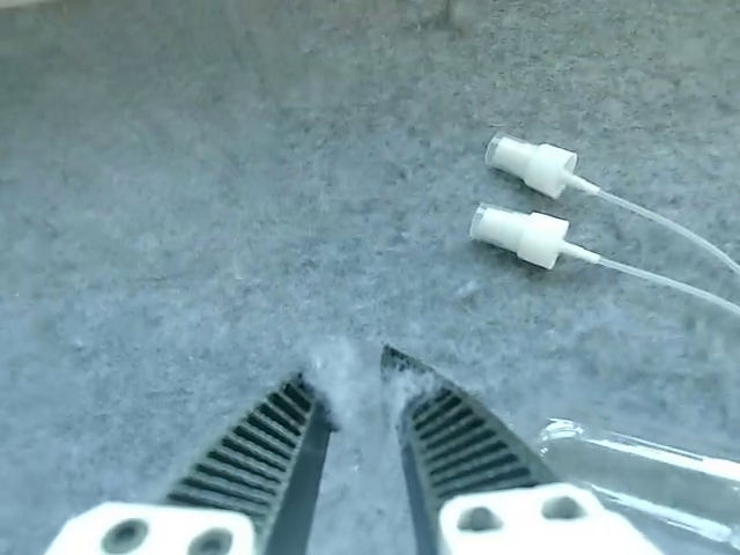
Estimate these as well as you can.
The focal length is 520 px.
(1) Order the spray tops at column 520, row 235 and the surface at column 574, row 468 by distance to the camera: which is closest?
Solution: The surface at column 574, row 468.
